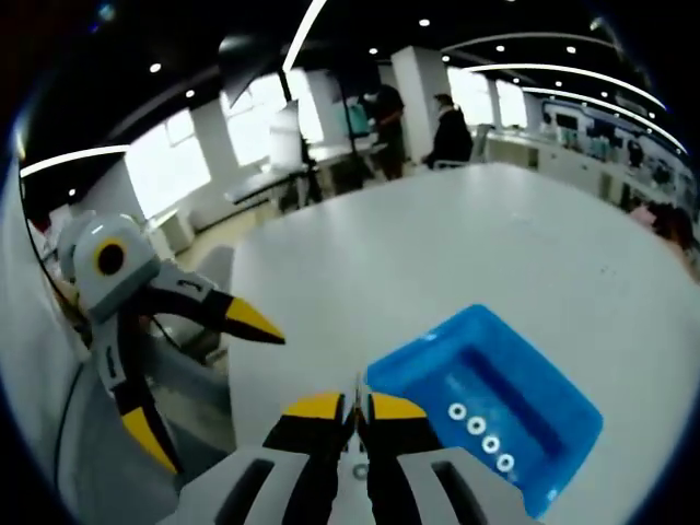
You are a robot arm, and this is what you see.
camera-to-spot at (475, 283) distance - 28.2 centimetres
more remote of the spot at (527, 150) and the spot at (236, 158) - the spot at (236, 158)
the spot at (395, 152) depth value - 212.9 centimetres
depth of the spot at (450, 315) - 25.3 centimetres
